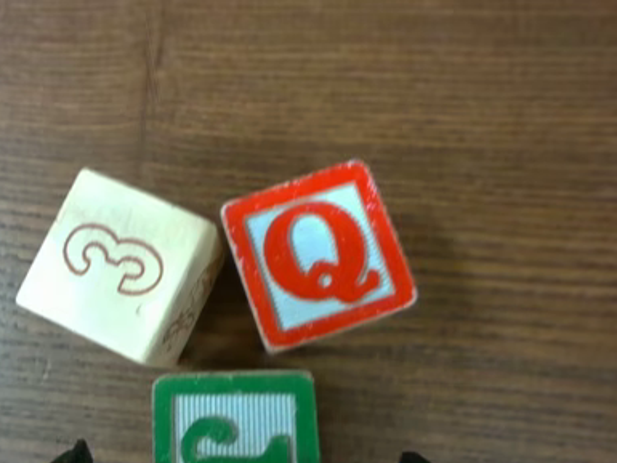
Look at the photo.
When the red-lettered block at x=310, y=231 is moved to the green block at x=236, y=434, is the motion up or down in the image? down
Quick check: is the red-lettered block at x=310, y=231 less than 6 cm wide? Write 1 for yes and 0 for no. 1
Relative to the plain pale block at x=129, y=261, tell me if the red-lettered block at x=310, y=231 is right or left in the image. right
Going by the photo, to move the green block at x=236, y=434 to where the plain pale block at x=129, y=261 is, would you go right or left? left
